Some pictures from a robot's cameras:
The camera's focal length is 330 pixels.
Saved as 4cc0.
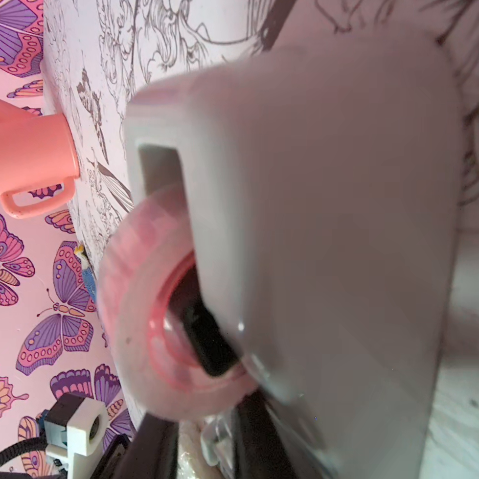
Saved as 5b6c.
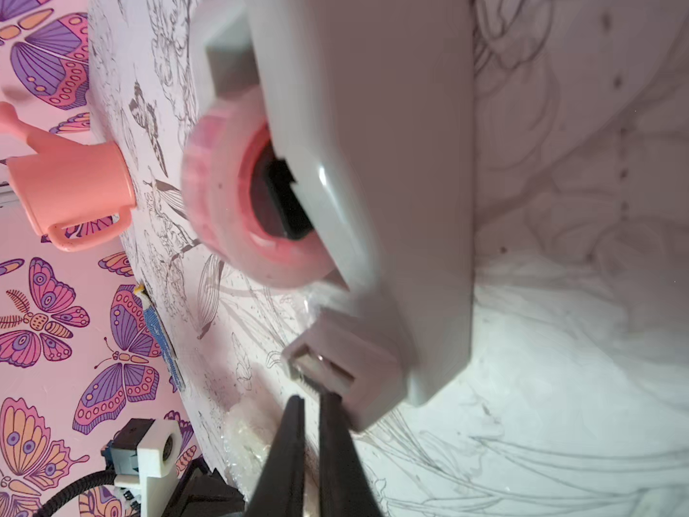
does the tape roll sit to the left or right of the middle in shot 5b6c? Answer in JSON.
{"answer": "left"}
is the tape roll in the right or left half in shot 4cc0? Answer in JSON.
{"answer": "left"}
